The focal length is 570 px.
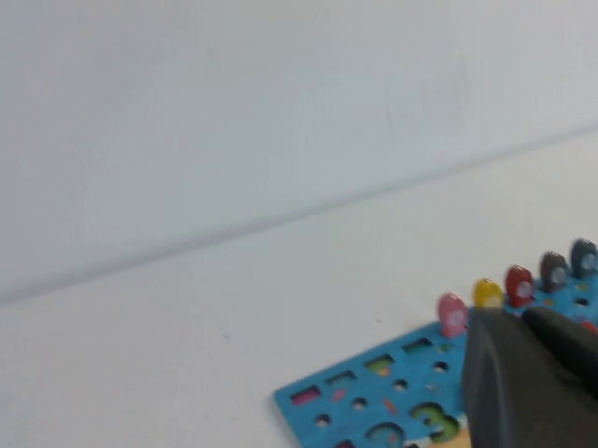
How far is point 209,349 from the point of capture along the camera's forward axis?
56.8 centimetres

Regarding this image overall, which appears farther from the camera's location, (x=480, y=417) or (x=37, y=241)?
(x=37, y=241)

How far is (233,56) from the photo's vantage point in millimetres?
712

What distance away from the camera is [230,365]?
0.538 metres

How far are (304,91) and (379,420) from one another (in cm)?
46.8

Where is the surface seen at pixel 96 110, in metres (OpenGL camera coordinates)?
(-0.242, 0.143, -0.680)

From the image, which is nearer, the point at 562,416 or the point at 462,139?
the point at 562,416

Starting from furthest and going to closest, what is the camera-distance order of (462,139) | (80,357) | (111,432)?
(462,139) → (80,357) → (111,432)

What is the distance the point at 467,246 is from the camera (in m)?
0.658

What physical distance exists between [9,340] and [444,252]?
0.508 metres

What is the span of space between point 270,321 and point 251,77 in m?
0.324

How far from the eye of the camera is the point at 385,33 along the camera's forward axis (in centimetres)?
77.1

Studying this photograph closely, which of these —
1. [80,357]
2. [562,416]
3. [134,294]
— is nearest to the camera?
[562,416]

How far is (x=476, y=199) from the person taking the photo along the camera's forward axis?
77.1 cm

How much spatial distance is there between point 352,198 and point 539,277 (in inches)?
13.05

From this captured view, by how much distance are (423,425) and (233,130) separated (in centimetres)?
46.1

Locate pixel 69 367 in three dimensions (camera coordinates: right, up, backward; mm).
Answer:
(-236, -140, -585)

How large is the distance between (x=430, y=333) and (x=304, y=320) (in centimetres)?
13.0

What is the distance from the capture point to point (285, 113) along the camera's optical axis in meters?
0.762

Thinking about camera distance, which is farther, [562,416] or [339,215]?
[339,215]

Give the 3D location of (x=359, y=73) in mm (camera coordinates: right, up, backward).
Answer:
(80, 215, -779)

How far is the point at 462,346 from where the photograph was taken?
49.4 centimetres

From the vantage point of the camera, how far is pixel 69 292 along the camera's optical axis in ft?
2.414
